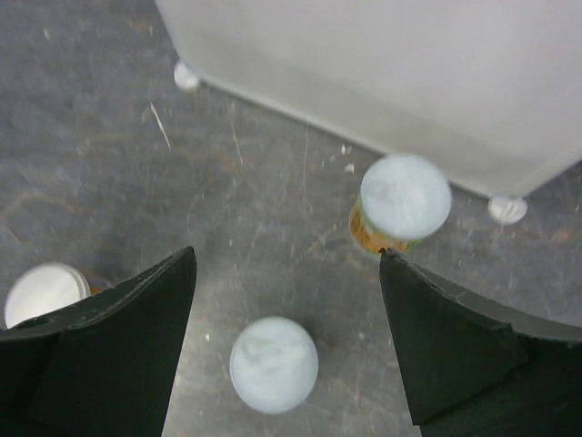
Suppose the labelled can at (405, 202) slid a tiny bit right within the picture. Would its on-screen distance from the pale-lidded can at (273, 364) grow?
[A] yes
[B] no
A
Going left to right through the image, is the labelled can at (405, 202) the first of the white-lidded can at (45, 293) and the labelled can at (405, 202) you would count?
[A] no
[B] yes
A
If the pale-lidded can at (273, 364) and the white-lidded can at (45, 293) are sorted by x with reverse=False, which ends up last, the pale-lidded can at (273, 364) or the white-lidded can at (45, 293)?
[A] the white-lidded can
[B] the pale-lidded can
B
